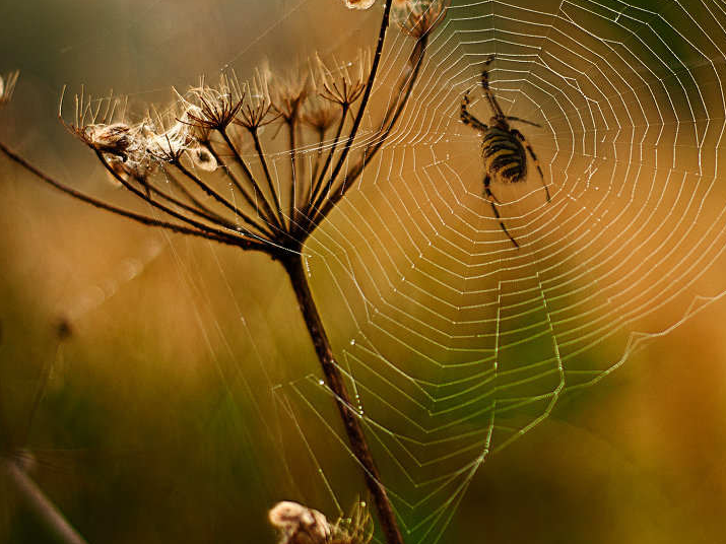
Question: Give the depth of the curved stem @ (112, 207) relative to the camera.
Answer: around 7.4 inches

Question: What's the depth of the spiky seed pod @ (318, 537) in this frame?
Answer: around 6.7 inches

